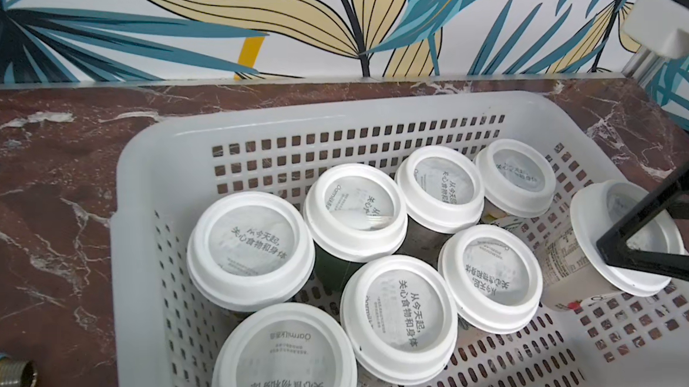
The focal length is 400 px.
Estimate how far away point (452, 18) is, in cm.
51.2
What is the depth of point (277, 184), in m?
0.292
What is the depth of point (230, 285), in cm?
21.1
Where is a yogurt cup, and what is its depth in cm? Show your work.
Location: (284, 375)
Endpoints: (212, 382), (356, 382)
Apparent span = 356 - 212 = 144 px
Physical span ≈ 6.9 cm
Distance = focal length * physical span / apparent span = 400 * 6.9 / 144 = 19.2 cm
